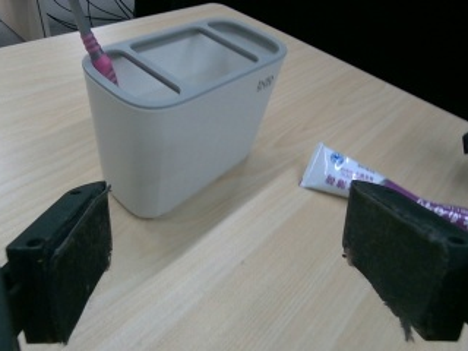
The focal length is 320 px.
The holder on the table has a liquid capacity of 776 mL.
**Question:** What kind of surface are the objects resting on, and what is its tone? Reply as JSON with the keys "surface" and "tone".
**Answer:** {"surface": "wood-grain tabletop", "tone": "light"}

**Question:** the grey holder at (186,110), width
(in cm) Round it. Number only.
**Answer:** 14

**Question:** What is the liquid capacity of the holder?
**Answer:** 776 mL

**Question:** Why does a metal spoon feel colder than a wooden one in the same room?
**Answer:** Metal conducts heat away from your hand faster than wood does.

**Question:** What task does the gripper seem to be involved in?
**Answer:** It seems to be putting toiletries into a holder or taking them out.

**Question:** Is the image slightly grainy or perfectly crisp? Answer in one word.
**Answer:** Grainy

